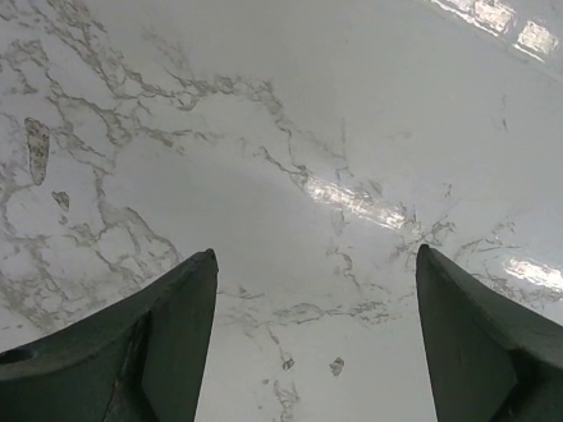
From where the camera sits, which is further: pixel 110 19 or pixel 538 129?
pixel 538 129

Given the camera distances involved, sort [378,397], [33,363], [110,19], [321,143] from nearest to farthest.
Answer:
[33,363]
[110,19]
[321,143]
[378,397]

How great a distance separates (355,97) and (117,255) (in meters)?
0.121

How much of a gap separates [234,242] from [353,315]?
6.9 cm

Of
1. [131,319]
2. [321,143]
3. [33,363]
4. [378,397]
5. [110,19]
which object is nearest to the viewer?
[33,363]

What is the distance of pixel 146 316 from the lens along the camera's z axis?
96 mm

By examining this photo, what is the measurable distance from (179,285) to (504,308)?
0.068 m

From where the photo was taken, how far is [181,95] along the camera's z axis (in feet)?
0.649

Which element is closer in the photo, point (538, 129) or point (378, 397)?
point (538, 129)

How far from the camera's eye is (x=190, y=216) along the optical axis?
21.7 centimetres

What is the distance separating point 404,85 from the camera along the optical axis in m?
0.203

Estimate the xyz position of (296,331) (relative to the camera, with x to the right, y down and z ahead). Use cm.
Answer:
(0.7, 5.8, 24.3)

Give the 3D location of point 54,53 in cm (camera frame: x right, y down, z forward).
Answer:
(-8.3, -5.8, 18.9)

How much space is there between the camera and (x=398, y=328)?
24.8cm

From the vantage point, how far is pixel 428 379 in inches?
10.30

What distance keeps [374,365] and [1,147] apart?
194 millimetres

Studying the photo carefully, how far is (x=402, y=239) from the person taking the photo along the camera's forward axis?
22.9 centimetres

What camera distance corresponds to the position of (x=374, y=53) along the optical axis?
19.7cm

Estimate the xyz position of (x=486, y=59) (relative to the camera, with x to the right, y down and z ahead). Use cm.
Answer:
(8.6, -6.3, 20.1)

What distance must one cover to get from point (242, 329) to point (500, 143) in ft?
0.479

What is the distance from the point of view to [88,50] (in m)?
0.189

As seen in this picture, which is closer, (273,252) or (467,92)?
(467,92)

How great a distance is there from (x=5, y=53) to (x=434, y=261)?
168 mm
